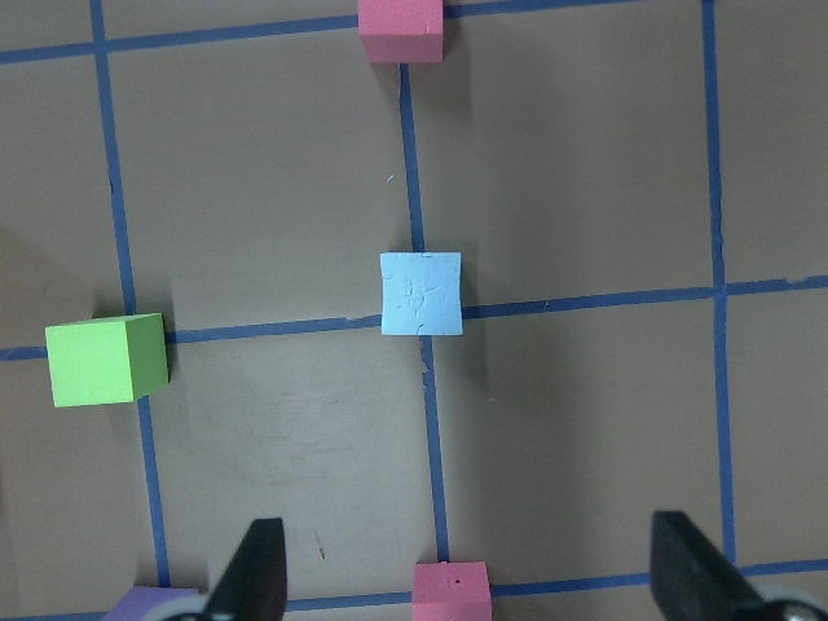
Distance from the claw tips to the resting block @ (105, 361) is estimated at 36.8 centimeters.
